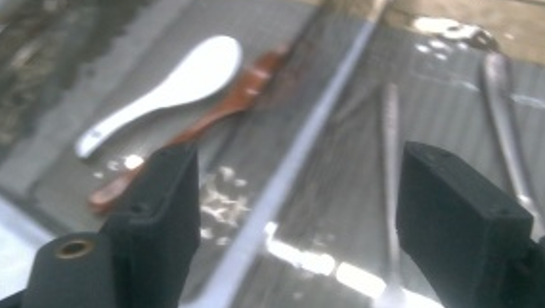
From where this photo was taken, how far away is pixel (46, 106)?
The camera is 308 millimeters from pixel (46, 106).

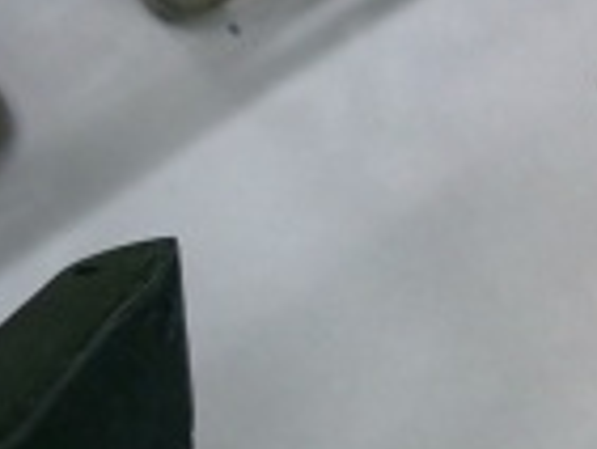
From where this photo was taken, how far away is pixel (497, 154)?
The camera is 203 millimeters from pixel (497, 154).

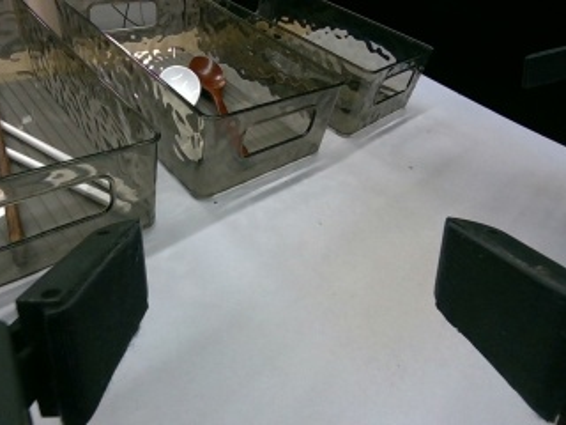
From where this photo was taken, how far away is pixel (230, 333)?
The camera is 229 millimeters from pixel (230, 333).

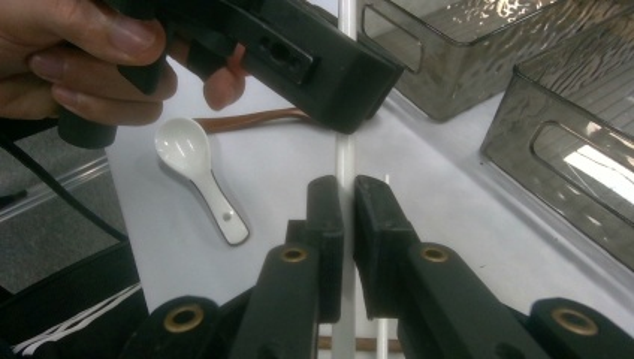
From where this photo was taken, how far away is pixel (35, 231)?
The camera is 1046 millimeters from pixel (35, 231).

